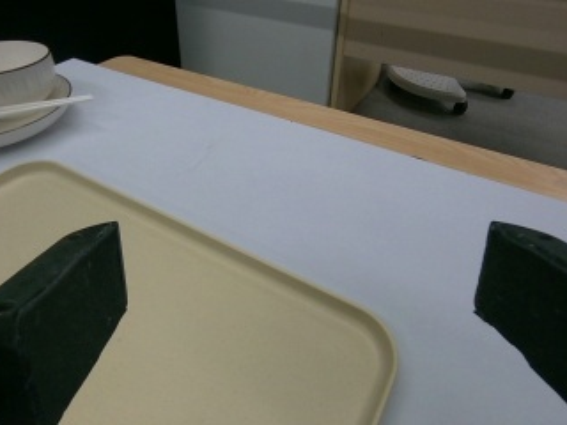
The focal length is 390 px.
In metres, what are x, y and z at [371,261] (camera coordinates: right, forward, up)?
(0.066, 0.294, -0.037)

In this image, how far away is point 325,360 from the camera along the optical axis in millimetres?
231

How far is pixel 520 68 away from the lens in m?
1.178

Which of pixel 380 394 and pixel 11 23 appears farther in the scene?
pixel 11 23

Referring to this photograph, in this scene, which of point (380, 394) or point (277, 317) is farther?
point (277, 317)

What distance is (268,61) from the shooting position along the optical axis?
151.8 centimetres

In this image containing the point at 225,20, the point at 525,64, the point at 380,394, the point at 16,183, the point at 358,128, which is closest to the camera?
the point at 380,394

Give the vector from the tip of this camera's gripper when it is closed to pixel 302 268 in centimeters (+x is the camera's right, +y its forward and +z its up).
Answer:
(1.0, 17.4, -3.5)

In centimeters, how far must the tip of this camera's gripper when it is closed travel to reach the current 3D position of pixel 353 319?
15.6

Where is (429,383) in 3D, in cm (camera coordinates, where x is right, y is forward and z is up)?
(8.4, 22.5, -9.8)

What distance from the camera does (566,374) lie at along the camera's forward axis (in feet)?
0.246

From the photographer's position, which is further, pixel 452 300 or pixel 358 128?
pixel 358 128

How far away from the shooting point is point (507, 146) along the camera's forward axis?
1539 mm

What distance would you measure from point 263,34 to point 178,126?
1.176 metres

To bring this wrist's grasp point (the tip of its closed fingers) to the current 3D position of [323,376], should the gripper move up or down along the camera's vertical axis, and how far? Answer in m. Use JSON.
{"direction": "down", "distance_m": 0.088}

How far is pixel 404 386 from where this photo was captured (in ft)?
0.732

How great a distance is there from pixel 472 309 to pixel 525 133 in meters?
1.644

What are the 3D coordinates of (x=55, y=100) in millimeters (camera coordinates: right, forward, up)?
(-252, 412, 125)

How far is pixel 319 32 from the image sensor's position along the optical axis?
53.91 inches

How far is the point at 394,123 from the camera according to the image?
1660mm

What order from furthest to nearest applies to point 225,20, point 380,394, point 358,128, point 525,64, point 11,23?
point 225,20, point 525,64, point 11,23, point 358,128, point 380,394

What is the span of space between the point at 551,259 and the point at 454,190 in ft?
1.008

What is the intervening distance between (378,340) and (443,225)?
13.4cm

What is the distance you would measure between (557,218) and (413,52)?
111.2cm

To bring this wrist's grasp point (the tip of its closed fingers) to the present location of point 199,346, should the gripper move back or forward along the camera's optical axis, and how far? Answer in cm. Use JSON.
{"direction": "forward", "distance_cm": 12.2}

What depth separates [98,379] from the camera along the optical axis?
0.709 feet

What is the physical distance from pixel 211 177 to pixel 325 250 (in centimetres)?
13.6
